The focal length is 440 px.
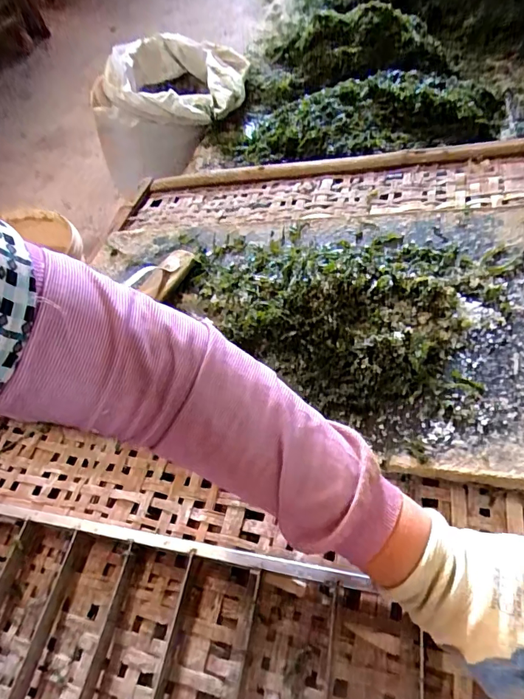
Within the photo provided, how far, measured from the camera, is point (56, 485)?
1.626 feet

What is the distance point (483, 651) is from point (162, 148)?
1079mm

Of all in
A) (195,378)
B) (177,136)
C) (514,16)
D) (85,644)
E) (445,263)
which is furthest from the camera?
(514,16)

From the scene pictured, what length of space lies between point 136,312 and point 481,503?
322mm

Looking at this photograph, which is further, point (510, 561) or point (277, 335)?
point (277, 335)

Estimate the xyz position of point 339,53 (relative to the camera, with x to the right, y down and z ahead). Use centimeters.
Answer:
(20.0, -76.3, 113.8)

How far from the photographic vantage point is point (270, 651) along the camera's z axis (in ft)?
1.148

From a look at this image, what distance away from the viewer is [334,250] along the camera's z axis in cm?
52.0

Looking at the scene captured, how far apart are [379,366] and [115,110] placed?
37.71 inches

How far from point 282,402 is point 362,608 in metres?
0.195

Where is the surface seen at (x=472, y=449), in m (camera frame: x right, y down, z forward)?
(0.181, 0.086, 0.379)

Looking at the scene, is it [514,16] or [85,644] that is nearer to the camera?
[85,644]

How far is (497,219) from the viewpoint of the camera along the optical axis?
1.721ft

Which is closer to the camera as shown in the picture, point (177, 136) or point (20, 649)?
point (20, 649)

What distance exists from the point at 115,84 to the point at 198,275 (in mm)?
719

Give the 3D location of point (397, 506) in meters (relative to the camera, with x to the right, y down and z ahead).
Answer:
(0.092, 0.106, 0.299)

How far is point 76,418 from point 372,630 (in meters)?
0.273

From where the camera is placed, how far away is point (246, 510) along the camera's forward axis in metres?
0.419

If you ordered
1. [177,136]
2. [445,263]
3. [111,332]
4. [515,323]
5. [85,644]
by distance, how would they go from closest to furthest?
[111,332] → [85,644] → [515,323] → [445,263] → [177,136]

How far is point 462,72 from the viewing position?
1.191 m

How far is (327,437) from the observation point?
0.983 ft

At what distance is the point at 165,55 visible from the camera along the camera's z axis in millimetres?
1164

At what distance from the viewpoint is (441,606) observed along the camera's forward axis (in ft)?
0.929
